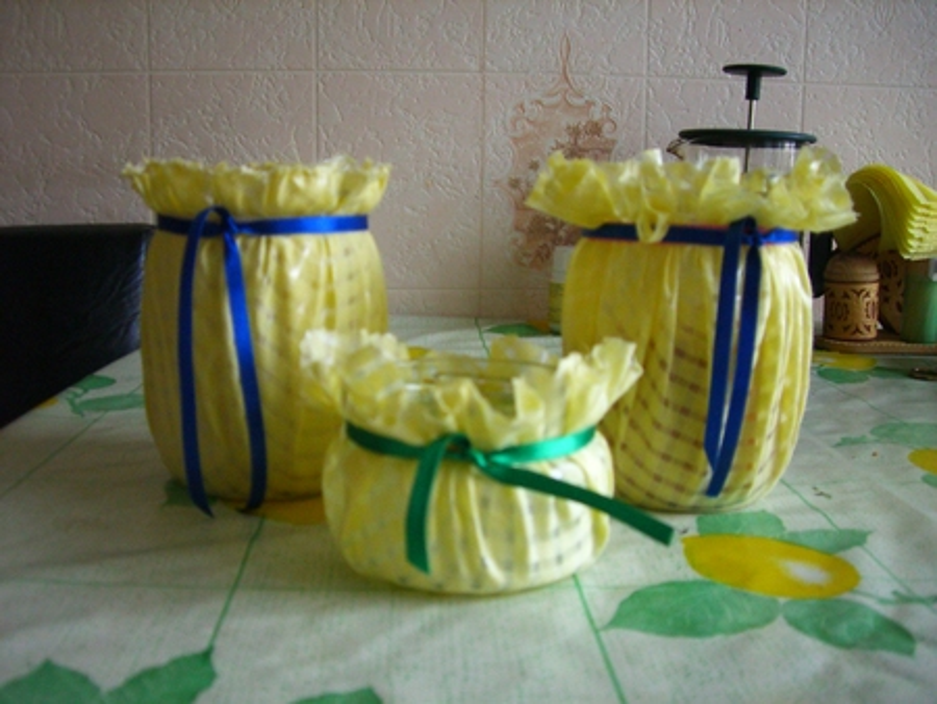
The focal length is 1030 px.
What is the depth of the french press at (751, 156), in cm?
84.4
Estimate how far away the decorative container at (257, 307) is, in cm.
46.4
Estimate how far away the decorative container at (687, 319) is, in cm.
45.9
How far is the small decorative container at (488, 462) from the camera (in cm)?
37.6
